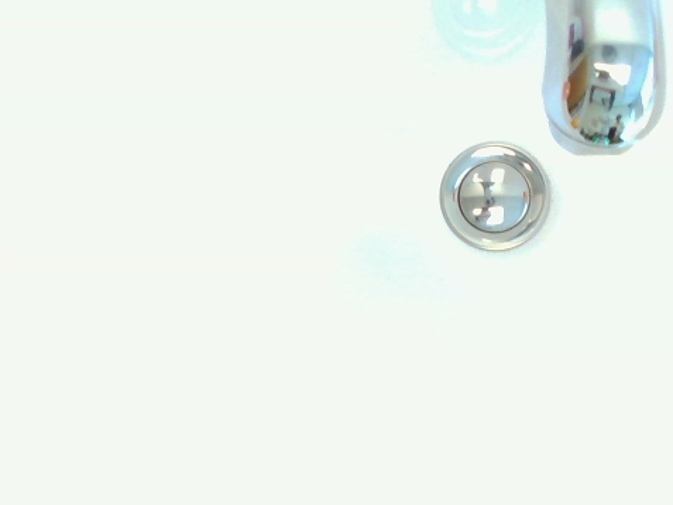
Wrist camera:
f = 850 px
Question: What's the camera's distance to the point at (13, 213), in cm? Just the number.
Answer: 51.2

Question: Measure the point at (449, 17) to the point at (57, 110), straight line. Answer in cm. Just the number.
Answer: 23.8

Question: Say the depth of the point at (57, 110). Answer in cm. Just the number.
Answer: 51.4

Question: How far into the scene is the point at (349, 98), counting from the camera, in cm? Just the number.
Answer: 50.1

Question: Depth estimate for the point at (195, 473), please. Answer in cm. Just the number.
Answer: 49.5

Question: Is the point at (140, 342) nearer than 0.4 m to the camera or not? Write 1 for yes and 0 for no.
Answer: 0

